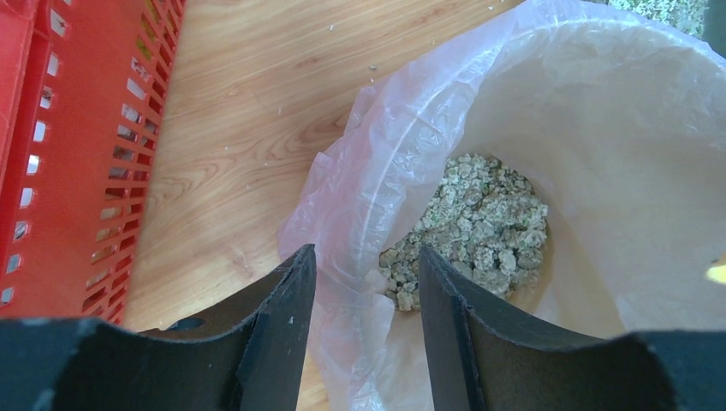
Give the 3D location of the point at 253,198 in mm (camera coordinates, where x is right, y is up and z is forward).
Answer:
(-117, 11, 373)

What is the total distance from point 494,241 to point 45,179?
33.6 cm

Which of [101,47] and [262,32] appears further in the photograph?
[262,32]

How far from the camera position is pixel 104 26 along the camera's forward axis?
20.0 cm

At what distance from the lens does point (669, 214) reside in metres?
0.236

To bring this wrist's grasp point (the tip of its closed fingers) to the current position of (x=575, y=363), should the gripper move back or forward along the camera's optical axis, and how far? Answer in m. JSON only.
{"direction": "back", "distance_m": 0.107}

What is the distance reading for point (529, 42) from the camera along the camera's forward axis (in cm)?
15.6

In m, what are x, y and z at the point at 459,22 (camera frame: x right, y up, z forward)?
(0.099, 0.205, 0.406)

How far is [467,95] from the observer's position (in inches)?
5.91

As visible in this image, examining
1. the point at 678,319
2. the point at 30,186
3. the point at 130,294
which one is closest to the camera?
the point at 30,186

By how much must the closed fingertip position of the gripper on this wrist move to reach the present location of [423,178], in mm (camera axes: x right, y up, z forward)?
(23, 30, 0)

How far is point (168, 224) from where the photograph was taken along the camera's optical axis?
1.179 ft

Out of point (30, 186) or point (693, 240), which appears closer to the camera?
point (30, 186)

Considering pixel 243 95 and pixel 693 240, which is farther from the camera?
pixel 243 95

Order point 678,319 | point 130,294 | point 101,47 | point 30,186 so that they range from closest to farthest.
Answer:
point 30,186 → point 101,47 → point 678,319 → point 130,294

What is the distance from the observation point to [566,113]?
253 millimetres

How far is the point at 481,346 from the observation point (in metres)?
0.068

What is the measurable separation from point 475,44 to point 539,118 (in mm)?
155

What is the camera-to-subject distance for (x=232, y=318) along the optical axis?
77 mm

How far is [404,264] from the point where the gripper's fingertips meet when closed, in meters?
0.223

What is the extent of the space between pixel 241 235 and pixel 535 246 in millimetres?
286

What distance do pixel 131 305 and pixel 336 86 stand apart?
0.975 feet

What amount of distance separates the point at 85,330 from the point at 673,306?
29.9 cm

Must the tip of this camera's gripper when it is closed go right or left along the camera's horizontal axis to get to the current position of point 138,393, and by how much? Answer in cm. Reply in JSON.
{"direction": "left", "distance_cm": 2.3}

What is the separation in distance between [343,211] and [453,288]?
0.063 meters

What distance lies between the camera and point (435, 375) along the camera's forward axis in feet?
0.355

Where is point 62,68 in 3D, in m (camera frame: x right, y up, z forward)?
(-0.139, 0.064, 0.166)
